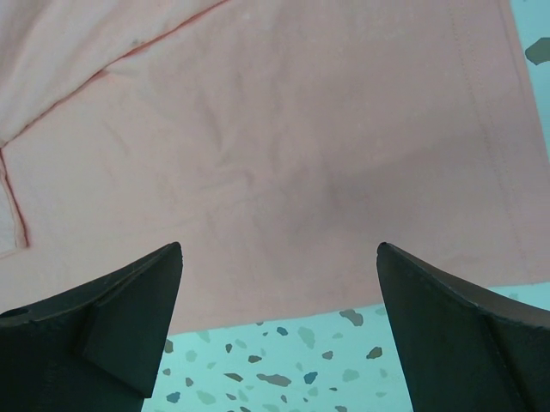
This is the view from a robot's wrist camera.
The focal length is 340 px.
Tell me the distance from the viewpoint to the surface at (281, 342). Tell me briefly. The depth of the surface at (281, 342) is 28.8 cm.
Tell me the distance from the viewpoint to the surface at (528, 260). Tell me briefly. The depth of the surface at (528, 260) is 22.3 cm.
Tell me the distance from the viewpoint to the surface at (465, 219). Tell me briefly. The depth of the surface at (465, 219) is 22.6 cm.
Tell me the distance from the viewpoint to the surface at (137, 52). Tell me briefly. The depth of the surface at (137, 52) is 25.1 cm.
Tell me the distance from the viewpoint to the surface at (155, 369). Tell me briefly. The depth of the surface at (155, 369) is 11.9 cm.
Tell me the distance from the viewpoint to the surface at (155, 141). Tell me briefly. The depth of the surface at (155, 141) is 26.7 cm.
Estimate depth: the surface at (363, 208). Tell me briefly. Along the camera's viewing axis, the surface at (363, 208) is 24.1 cm out.
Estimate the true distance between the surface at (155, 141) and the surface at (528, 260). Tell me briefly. The distance of the surface at (155, 141) from the surface at (528, 260) is about 28.2 cm.
